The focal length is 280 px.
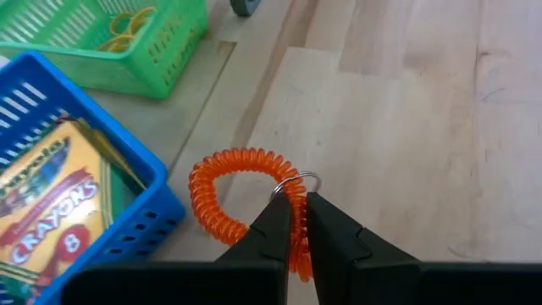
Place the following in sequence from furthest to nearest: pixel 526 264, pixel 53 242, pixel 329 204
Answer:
pixel 53 242
pixel 329 204
pixel 526 264

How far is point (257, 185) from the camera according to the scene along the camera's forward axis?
0.551ft

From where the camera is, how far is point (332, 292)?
2.82 inches

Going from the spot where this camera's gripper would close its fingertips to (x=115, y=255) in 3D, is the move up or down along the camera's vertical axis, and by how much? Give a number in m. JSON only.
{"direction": "down", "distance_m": 0.027}

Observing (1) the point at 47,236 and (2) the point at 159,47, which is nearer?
(1) the point at 47,236

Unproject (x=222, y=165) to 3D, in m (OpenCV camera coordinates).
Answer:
(-0.022, 0.005, 0.120)

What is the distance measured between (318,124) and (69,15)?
25.4 centimetres

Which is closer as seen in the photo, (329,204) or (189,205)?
(329,204)

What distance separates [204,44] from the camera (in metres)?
0.24

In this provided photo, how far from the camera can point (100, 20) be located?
0.27 metres

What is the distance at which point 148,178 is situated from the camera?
14.6 cm

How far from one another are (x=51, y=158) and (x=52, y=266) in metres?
0.07

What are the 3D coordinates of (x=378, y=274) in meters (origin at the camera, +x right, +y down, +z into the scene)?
(0.018, 0.021, 0.047)

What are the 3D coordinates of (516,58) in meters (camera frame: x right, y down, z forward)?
(0.162, -0.064, 0.181)

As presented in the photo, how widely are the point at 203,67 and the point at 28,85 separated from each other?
0.12m

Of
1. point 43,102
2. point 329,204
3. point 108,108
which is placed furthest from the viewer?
point 108,108

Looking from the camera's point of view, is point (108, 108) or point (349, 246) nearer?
point (349, 246)

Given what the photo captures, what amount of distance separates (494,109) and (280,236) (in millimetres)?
173

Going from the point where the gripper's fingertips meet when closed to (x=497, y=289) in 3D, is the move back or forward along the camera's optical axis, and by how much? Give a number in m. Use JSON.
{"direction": "back", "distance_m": 0.074}

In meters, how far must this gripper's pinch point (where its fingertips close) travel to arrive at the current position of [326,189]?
0.06

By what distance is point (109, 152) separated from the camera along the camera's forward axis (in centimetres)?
15.9

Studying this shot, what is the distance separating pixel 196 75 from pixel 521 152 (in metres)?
0.22

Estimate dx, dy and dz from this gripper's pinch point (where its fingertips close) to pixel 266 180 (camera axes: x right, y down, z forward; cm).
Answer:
(-1.4, -0.4, 5.9)

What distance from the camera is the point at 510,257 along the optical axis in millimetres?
131

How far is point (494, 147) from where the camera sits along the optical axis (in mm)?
156

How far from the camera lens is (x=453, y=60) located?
0.619ft

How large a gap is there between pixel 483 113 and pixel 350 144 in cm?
8.4
